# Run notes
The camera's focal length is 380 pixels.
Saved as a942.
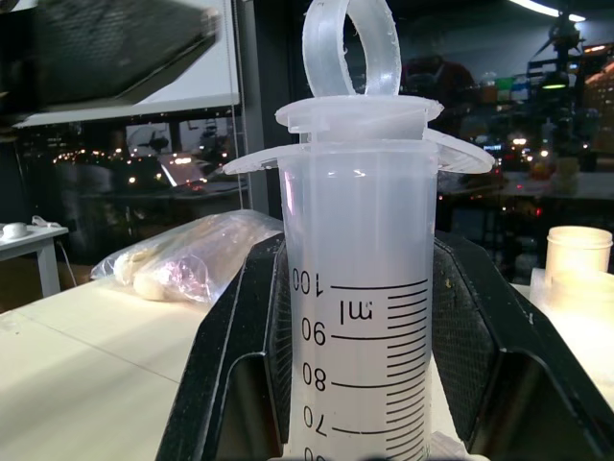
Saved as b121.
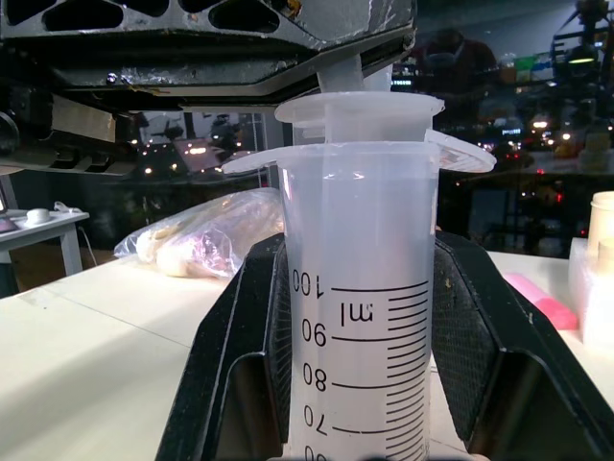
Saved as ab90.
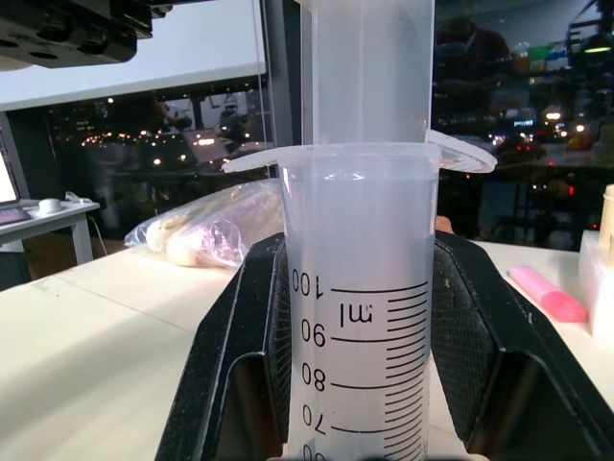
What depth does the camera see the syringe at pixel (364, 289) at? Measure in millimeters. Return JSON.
{"result_mm": 73}
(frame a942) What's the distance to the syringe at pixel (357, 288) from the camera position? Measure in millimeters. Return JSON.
{"result_mm": 74}
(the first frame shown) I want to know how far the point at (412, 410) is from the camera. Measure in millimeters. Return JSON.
{"result_mm": 81}
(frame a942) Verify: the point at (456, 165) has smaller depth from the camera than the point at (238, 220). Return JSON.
{"result": true}
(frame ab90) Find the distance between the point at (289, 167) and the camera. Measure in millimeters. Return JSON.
{"result_mm": 78}
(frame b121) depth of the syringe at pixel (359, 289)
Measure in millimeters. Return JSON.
{"result_mm": 74}
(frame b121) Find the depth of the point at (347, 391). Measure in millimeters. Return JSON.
{"result_mm": 78}
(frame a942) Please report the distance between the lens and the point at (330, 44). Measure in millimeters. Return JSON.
{"result_mm": 74}
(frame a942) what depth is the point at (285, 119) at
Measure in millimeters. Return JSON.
{"result_mm": 81}
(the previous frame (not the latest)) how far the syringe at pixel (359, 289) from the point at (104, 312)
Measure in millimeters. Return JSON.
{"result_mm": 528}
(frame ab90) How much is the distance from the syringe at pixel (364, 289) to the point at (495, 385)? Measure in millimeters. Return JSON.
{"result_mm": 27}
